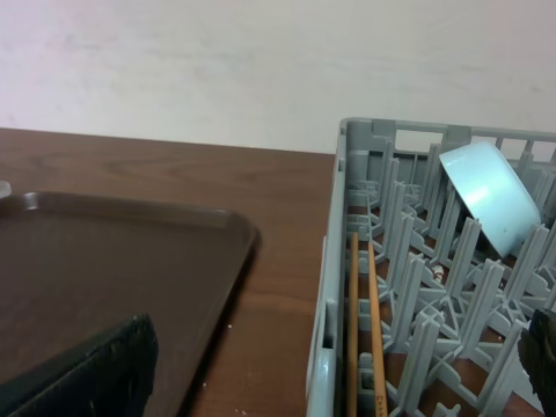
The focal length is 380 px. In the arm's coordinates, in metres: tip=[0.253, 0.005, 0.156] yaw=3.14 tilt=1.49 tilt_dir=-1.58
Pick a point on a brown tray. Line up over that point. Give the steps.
Brown tray: pixel (83, 261)
Spot straight below the gripper: below the image
Error right in the image ≈ -0.234 m
Error up in the image ≈ 0.220 m
Image right, in the arm's axes = (cos(yaw), sin(yaw)) = (cos(3.14), sin(3.14)) = (-1.000, 0.002)
Image up, in the arm's axes = (-sin(yaw), cos(yaw)) = (-0.002, -1.000)
Move = error right · image right + error up · image up = -0.234 · (-1.000, 0.002) + 0.220 · (-0.002, -1.000) = (0.234, -0.220) m
New position = tip + move = (0.253, 0.005) + (0.234, -0.220) = (0.487, -0.215) m
Length of the move = √(0.234² + (-0.220)²) = 0.321 m
Already lined up (within 0.02 m)? 0.321 ≥ 0.02, so no
